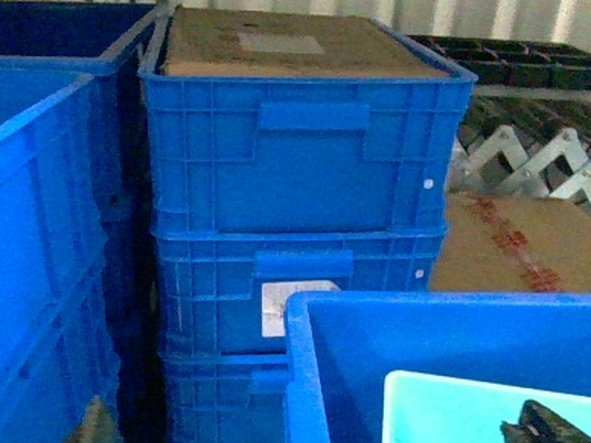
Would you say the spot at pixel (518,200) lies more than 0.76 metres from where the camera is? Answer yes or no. yes
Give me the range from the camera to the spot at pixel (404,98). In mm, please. 616 millimetres
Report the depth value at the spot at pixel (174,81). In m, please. 0.570 metres
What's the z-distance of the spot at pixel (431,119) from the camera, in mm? 631 millimetres
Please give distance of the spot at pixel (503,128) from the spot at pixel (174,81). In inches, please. 29.8 inches
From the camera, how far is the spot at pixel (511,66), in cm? 126.9 centimetres
